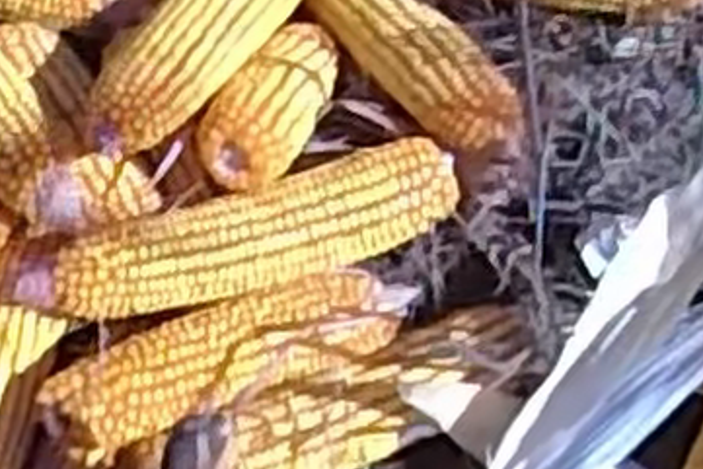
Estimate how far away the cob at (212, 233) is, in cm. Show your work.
Opposite edges: (23, 307), (458, 177)
True span ~ 21.9 cm
Span in the image = sqrt((458 - 23)**2 + (307 - 177)**2) = 454 px
Focal length ~ 1470 px
Distance = focal length * true span / span in the image = 1470 * 21.9 / 454 = 70.9 cm
